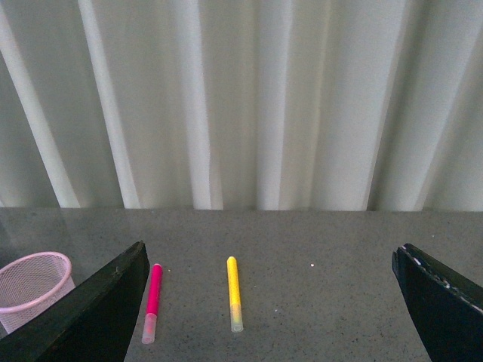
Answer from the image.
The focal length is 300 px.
- What planar nudge makes the fingers point straight at the pink pen at <156, 274>?
- Left by 14.3 centimetres, down by 28.9 centimetres
- What planar nudge makes the fingers point straight at the yellow marker at <235, 305>?
- Left by 1.7 centimetres, down by 29.1 centimetres
- How far forward, along the gripper's axis, is the yellow marker at <235, 305> from the tips of the jaws?
- 20.7 centimetres
- Project the fingertip-to-pink pen at <156, 274> vector onto the approach axis: how long is it?
- 26.0 centimetres
